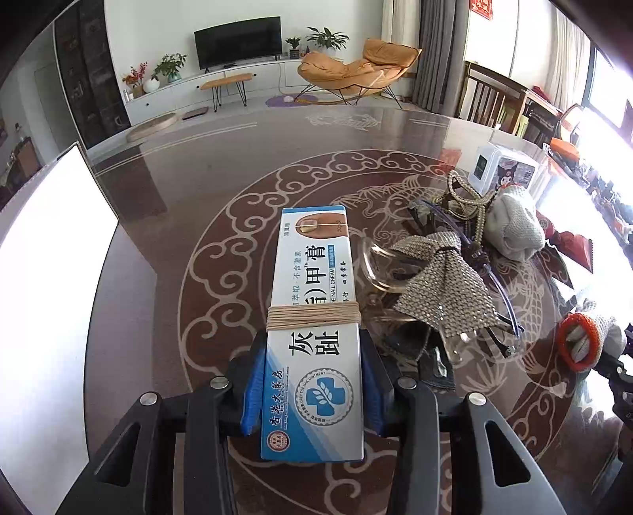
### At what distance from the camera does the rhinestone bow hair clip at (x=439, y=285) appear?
102 mm

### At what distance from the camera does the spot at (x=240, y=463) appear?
97 mm

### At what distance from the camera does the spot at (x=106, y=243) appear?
179 mm

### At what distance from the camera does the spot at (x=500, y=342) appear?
128 mm

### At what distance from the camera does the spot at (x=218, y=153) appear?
273 mm

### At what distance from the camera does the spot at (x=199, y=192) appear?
223 mm

